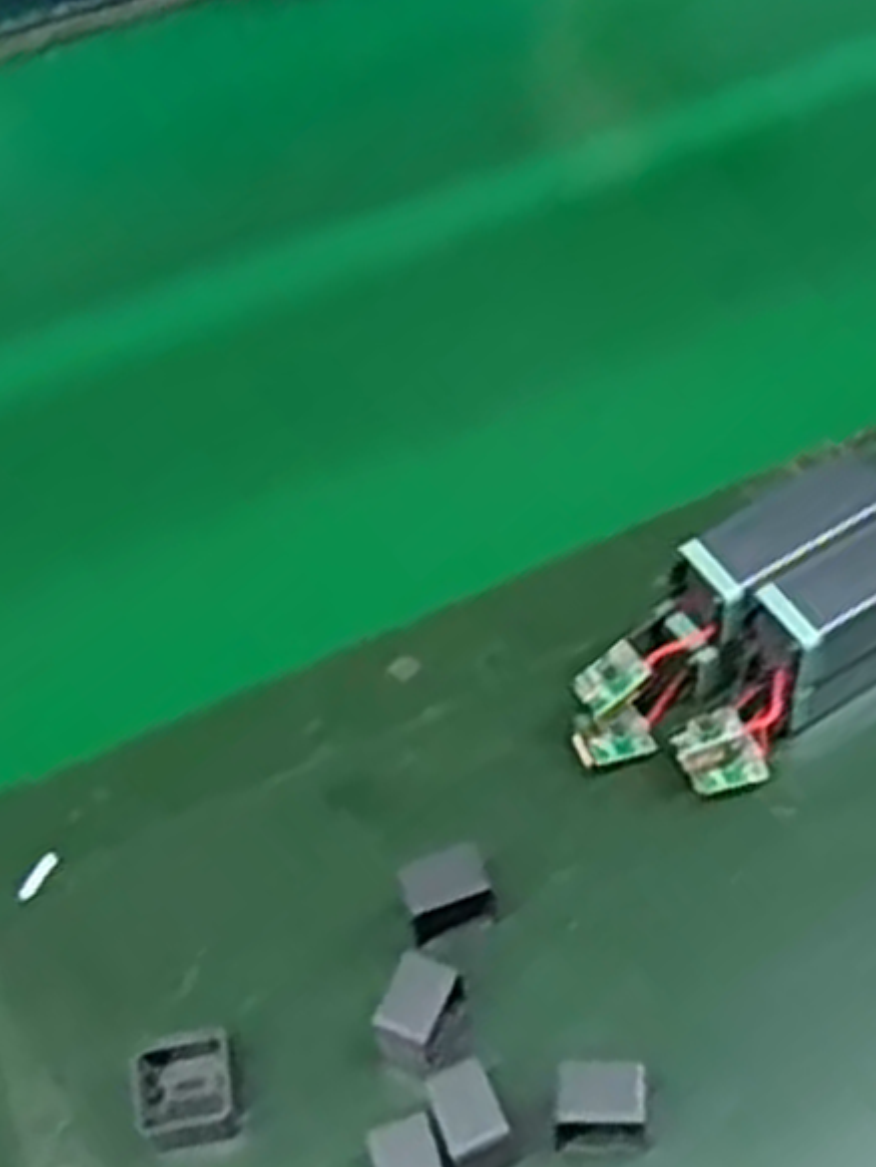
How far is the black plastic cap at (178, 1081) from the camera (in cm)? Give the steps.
Endpoints: (186, 1033), (185, 1147)
Physical size ≈ 3.1 cm
Size in pixels = √((186 - 185)² + (1147 - 1033)²) = 114 px
Focal length ≈ 1580 px
Distance from the camera = focal length · physical size / size in pixels = 1580 · 3.1 / 114 = 43.0 cm
